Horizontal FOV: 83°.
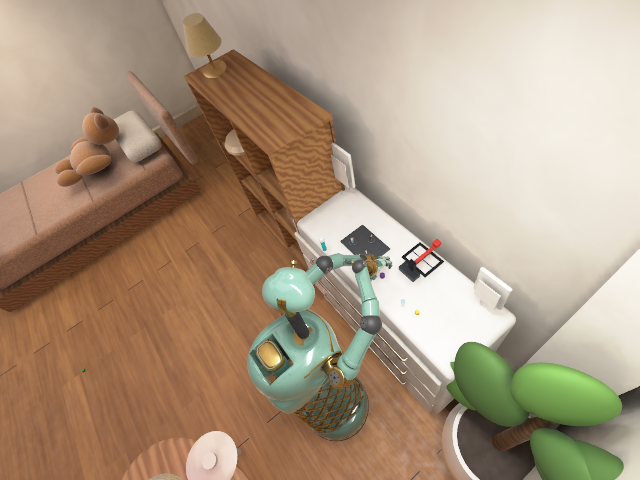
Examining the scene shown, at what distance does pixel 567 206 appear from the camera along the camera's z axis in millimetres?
1135

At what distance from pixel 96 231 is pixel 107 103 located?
145.3 centimetres

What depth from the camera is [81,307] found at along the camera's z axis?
3.072 metres

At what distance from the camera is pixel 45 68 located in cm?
329.5

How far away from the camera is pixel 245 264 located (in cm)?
301.8

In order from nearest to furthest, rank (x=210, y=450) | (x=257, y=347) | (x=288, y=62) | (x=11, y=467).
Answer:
(x=257, y=347) < (x=210, y=450) < (x=288, y=62) < (x=11, y=467)

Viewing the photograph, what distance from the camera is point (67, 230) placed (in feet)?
10.057

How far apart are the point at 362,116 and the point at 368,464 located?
6.305 feet

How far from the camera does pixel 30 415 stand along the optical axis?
2.606 metres

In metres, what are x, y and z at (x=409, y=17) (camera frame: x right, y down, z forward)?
(0.296, -0.737, 1.196)

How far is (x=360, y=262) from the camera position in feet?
4.272

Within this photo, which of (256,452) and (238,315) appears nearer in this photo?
(256,452)

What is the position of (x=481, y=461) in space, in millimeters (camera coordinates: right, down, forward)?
(747, 1025, 1672)

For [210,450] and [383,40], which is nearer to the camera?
[383,40]

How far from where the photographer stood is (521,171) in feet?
3.937

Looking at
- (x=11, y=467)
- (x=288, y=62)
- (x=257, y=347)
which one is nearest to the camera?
(x=257, y=347)

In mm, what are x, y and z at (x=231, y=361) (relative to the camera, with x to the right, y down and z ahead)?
(-628, 862, 2564)

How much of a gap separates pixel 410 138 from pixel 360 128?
37.7 cm

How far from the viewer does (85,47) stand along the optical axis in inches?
132.96

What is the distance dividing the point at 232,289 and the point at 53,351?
4.923 feet

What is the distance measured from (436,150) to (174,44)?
3.506 metres

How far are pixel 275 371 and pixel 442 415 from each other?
1.380 meters

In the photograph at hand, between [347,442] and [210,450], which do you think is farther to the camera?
[347,442]
